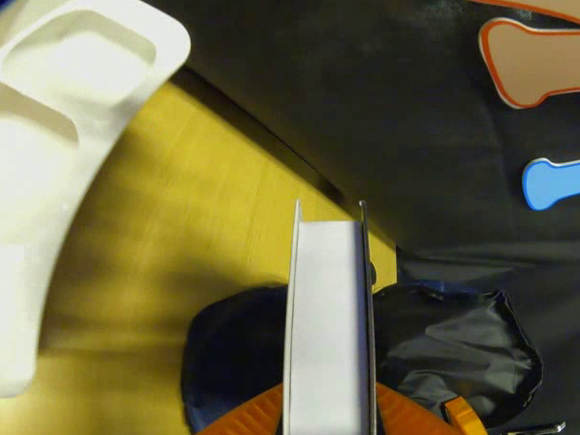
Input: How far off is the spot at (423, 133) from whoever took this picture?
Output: 13.1 in from the camera.
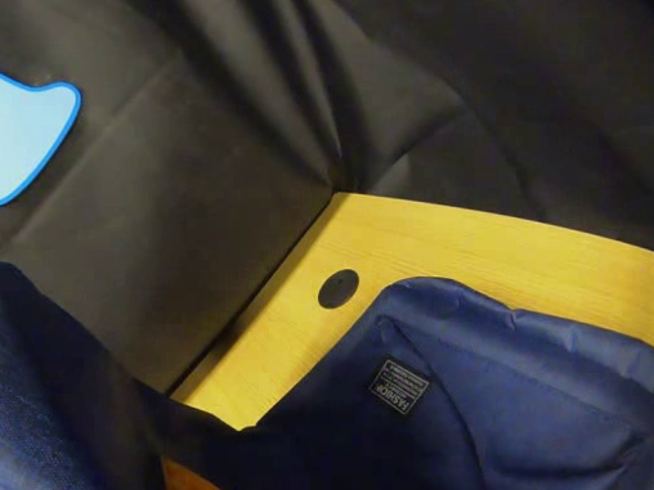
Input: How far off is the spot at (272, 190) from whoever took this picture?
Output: 21.3 in from the camera.
